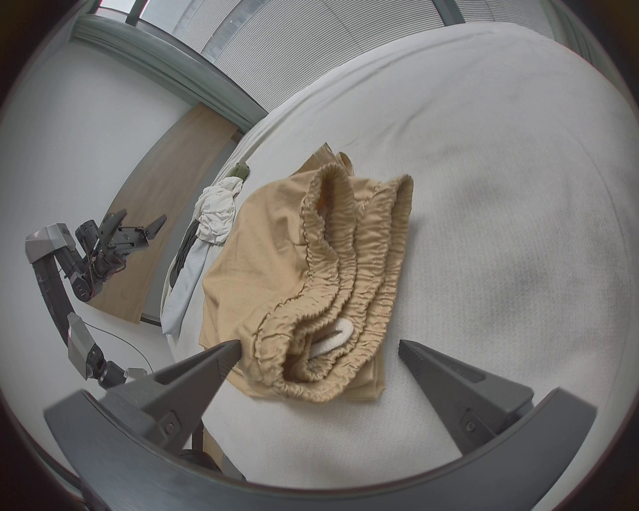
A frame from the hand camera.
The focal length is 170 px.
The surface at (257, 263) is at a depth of 0.165 m.
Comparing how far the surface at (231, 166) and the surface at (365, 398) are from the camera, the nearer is the surface at (365, 398).
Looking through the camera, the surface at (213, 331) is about 0.166 m away.
